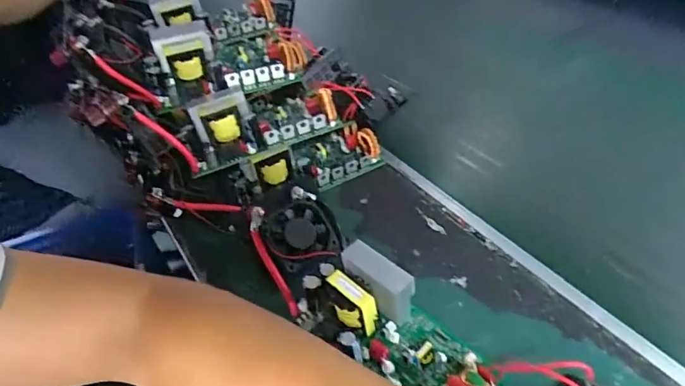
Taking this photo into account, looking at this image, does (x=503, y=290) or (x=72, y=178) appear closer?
(x=503, y=290)

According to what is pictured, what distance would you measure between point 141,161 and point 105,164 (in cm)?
71.6

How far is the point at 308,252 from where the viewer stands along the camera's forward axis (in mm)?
463

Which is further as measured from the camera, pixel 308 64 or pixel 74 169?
pixel 74 169

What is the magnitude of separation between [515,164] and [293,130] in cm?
69.8

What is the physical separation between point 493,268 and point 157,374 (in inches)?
12.69

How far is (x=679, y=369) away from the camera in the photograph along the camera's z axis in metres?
0.38

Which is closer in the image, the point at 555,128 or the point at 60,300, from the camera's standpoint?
the point at 60,300

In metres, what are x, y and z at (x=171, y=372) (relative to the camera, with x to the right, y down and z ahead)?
(-0.108, 0.113, 0.294)

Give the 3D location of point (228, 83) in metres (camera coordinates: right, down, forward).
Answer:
(-0.149, -0.143, 0.607)

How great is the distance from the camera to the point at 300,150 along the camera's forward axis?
627 millimetres

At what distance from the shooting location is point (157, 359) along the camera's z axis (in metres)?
0.29

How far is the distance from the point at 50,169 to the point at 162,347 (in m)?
1.12

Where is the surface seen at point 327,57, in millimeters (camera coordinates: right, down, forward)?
(-22, -196, 675)

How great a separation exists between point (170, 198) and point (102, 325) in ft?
0.81

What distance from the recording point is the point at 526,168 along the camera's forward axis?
1082 millimetres

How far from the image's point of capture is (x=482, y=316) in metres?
0.43

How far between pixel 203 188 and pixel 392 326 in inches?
10.91

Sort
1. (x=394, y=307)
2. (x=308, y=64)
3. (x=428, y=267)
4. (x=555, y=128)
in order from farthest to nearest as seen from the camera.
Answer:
(x=555, y=128) > (x=308, y=64) > (x=428, y=267) > (x=394, y=307)

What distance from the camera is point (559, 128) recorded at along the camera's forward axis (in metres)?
1.03

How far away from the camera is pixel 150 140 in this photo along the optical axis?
1.720 ft

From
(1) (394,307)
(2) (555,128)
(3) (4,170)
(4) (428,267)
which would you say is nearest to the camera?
(1) (394,307)

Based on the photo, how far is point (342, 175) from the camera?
58.8 centimetres
